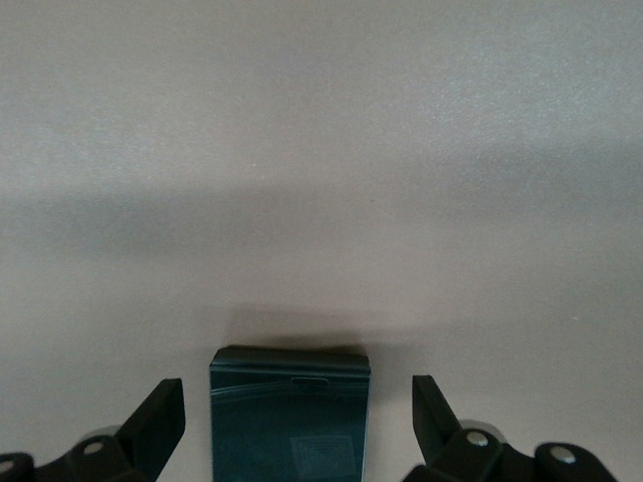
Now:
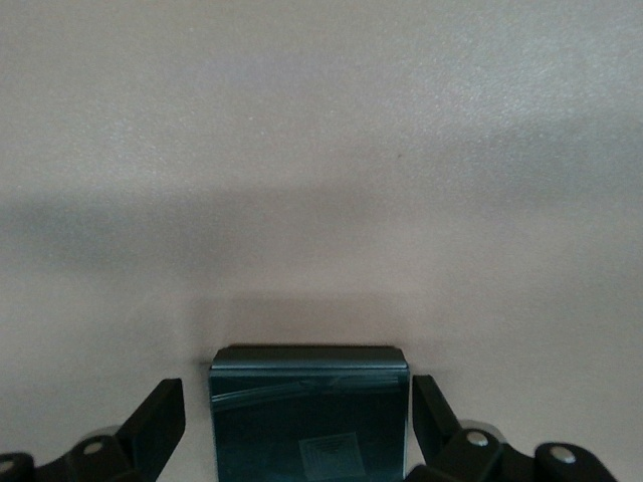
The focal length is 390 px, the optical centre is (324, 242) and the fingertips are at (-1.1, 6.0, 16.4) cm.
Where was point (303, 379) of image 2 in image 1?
[296, 378]
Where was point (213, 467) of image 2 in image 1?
[210, 460]
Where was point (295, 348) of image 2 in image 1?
[288, 352]
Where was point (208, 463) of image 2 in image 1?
[205, 456]
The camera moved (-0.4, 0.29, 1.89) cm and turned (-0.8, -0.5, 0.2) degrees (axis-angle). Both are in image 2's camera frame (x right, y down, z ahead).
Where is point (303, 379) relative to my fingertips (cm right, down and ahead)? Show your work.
In image 1: (296, 378)
Lens distortion: small
With the camera's turn undone = (296, 378) rotated by (0.8, 0.5, -0.2) degrees = (300, 372)
Parallax in y = 372 − 379 = -7 px, too small to triangulate
Depth ≈ 13.4 cm
Right of the camera = (x − centre x) × depth / focal length = (303 − 324) × 13.4 / 390 = -0.7 cm
Down from the camera = (y − centre y) × depth / focal length = (379 − 242) × 13.4 / 390 = 4.7 cm
Offset = (right, down, depth) − fingertips = (-0.7, 4.7, 13.4) − (-1.1, 6.0, 16.4) = (0.4, -1.3, -3.0) cm
Between the fingers? maybe
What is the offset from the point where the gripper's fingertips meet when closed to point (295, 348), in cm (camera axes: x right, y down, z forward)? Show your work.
In image 1: (288, 352)
Lens distortion: small
With the camera's turn undone = (288, 352) rotated by (0.8, 0.5, -0.2) degrees = (292, 346)
Parallax in x = 292 − 295 = -3 px, too small to triangulate
Depth ≈ 14.7 cm
Right of the camera = (x − centre x) × depth / focal length = (295 − 324) × 14.7 / 390 = -1.1 cm
Down from the camera = (y − centre y) × depth / focal length = (348 − 242) × 14.7 / 390 = 4.0 cm
Offset = (right, down, depth) − fingertips = (-1.1, 4.0, 14.7) − (-1.1, 6.0, 16.4) = (0.0, -2.0, -1.7) cm
Between the fingers? no
